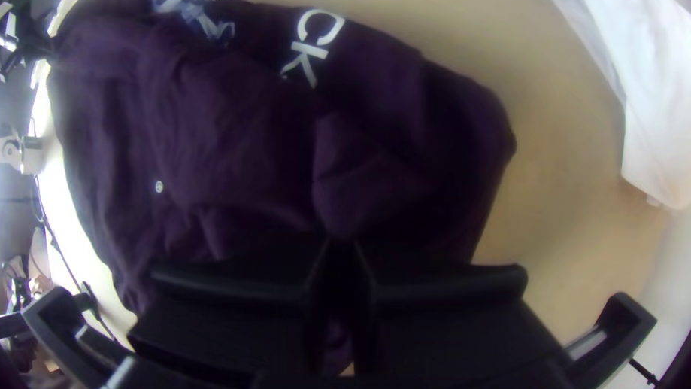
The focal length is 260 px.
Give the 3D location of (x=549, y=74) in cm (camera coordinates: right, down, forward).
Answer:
(14.5, -7.8, 12.4)

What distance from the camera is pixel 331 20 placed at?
0.125 m

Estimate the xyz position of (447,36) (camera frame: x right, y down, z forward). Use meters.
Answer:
(0.066, -0.098, 0.133)

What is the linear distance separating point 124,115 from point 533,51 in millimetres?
323

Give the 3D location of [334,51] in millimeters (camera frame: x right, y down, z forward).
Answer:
(-6, -78, 126)

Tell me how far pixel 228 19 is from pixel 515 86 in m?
0.195

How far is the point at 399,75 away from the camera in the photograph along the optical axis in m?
0.118

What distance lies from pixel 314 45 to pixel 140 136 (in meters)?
0.153

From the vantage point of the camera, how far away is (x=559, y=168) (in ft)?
0.426

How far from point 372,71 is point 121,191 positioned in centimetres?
21.2

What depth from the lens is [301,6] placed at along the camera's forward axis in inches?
5.57

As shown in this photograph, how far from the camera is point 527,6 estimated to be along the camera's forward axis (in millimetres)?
119

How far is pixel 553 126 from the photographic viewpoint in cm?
12.8

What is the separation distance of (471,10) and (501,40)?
0.096 ft

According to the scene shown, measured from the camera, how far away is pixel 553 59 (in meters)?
0.122

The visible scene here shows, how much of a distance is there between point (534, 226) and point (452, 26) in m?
0.142

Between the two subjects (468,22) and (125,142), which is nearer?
(468,22)

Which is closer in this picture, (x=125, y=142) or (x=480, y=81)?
(x=480, y=81)

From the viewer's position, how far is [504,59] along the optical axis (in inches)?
5.07

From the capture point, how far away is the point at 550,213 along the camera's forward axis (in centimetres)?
13.4
